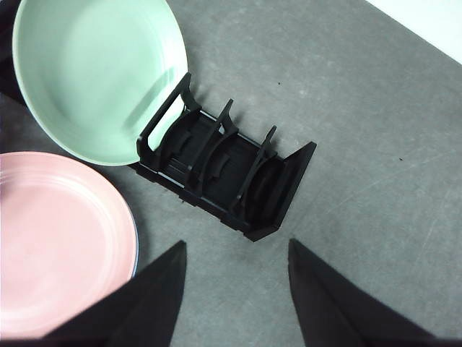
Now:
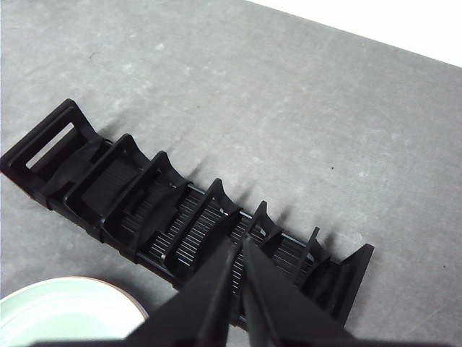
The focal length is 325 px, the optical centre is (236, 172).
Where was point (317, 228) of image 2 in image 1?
[274, 126]
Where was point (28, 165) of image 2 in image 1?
out of view
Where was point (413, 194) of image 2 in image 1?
[338, 113]
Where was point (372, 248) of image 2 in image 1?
[315, 145]
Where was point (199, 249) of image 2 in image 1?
[165, 137]
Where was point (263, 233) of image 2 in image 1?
[222, 132]
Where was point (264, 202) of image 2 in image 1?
[230, 101]
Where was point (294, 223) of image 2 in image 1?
[246, 127]
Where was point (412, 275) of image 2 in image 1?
[332, 173]
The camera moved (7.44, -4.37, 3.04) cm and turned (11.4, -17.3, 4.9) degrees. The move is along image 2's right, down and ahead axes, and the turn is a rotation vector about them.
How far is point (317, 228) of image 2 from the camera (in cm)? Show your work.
In image 1: (274, 126)
Lens distortion: small
Without the rotation = (274, 126) rotated by (-11.4, 17.3, -4.9) degrees = (378, 183)
Disparity in x = 378 - 317 = 61 px
Pixels from centre = 378 - 236 = 142 px
Depth = (focal length * move right - pixels from centre * move ahead) / disparity = (325 * 7.44 - 142 * 3.04) / 61 = (2418 - 431.68) / 61 = 1986.32 / 61 = 32.6 cm
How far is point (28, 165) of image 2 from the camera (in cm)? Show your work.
In image 1: out of view, so can't triangulate
Depth by eye ~ 43.6 cm
